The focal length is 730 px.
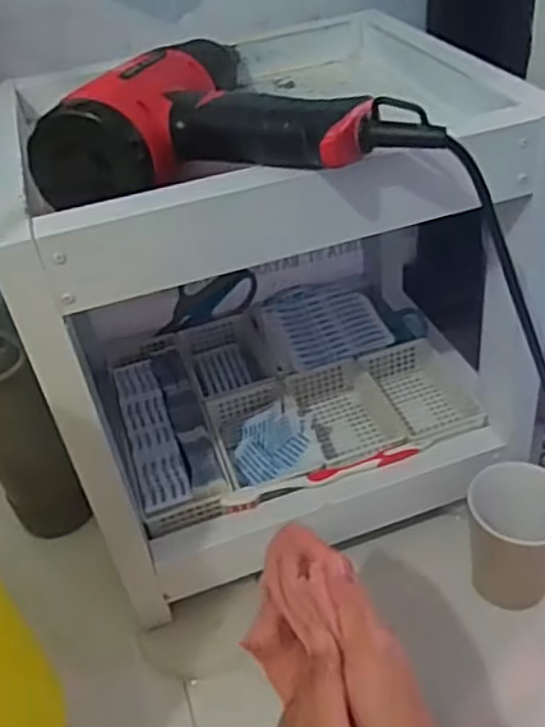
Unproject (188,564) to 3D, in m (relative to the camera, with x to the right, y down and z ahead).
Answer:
(-0.067, 0.160, 0.585)

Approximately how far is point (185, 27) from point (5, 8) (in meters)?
0.151

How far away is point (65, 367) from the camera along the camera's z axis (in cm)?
43.6

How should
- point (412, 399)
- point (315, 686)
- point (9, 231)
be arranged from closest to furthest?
point (315, 686), point (9, 231), point (412, 399)

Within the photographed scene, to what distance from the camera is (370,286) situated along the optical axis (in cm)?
81.7

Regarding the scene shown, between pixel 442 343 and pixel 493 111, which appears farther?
pixel 442 343

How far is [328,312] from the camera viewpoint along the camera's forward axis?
2.434 ft

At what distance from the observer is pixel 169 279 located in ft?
1.430

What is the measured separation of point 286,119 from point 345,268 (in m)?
0.449

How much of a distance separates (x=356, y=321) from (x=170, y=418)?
0.683 feet

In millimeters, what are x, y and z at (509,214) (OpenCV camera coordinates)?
(160, -101, 488)

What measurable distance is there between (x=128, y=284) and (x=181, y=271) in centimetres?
3.2

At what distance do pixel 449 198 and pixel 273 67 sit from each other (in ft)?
0.967

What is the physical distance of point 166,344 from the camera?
755 millimetres

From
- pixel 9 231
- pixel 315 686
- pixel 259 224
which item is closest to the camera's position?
pixel 315 686

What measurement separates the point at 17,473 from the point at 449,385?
0.409 m

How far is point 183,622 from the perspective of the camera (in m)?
0.599

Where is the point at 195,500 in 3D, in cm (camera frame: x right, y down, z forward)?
(-6.2, 11.1, 59.4)

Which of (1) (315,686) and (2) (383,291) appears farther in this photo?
(2) (383,291)

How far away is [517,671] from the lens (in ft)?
1.798

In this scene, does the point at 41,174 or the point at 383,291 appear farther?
the point at 383,291

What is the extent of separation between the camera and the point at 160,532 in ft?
1.936

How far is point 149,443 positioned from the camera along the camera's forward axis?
64.7cm
